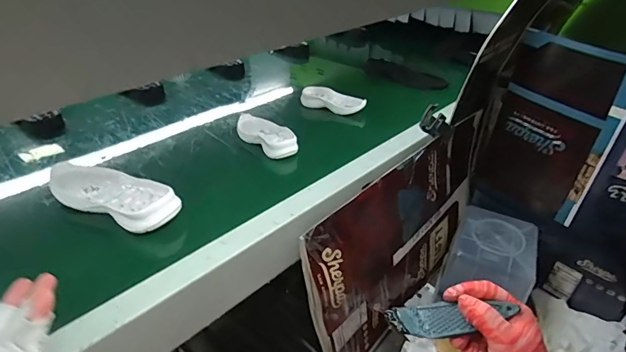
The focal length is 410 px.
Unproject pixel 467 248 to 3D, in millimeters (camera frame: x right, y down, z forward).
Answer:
(269, 125, 707)

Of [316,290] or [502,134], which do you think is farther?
[502,134]

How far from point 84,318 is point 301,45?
1.374 m

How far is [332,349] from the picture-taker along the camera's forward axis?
642 millimetres

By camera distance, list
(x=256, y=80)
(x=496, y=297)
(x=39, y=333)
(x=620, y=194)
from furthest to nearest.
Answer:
(x=256, y=80), (x=620, y=194), (x=496, y=297), (x=39, y=333)

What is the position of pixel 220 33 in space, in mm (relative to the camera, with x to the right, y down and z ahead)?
(-358, -556, 1569)

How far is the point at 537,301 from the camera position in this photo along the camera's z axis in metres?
0.828

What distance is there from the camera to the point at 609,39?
3.745 feet

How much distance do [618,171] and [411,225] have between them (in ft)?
1.089

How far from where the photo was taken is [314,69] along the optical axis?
5.329 ft

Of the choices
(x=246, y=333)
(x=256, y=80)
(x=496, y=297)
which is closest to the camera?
(x=496, y=297)

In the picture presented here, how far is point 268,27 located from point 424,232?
1112 millimetres

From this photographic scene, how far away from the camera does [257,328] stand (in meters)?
0.818

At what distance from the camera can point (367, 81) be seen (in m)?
1.602

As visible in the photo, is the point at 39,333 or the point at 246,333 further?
the point at 246,333

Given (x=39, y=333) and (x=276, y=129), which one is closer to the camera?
(x=39, y=333)

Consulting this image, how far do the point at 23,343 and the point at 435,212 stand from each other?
2.149 feet

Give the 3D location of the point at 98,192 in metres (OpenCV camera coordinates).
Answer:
(-0.308, 0.024, 0.587)

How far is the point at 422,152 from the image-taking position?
68.8cm

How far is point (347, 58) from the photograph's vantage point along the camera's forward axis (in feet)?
5.031

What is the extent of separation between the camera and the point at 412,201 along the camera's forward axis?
701mm

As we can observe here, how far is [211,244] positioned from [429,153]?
0.410 m

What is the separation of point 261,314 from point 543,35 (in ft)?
2.377
